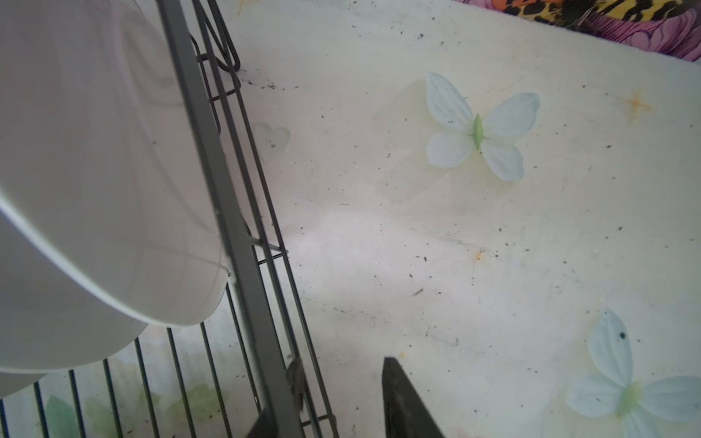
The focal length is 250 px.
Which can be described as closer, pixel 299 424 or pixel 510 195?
pixel 299 424

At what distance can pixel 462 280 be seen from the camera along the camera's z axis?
0.692 feet

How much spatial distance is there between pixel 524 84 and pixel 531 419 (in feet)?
0.895

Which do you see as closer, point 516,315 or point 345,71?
point 516,315

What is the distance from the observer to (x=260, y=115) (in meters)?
0.226

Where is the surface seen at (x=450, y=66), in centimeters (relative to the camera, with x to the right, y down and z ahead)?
(10.0, -14.4, 22.8)

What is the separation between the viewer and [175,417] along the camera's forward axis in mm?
204

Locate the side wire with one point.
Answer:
(236,246)

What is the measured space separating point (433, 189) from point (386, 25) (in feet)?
0.506

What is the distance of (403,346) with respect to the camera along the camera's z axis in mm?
206

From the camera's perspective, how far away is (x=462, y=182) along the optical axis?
218mm

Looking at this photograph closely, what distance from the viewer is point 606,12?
0.228 metres

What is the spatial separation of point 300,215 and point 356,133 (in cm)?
8.7

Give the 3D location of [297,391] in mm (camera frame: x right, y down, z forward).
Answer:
(-14, 46, 76)

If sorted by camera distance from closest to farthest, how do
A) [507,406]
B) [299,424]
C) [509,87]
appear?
[299,424], [507,406], [509,87]

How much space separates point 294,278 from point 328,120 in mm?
137

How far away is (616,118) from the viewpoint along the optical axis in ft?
0.731

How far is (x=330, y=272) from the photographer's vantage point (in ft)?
0.696
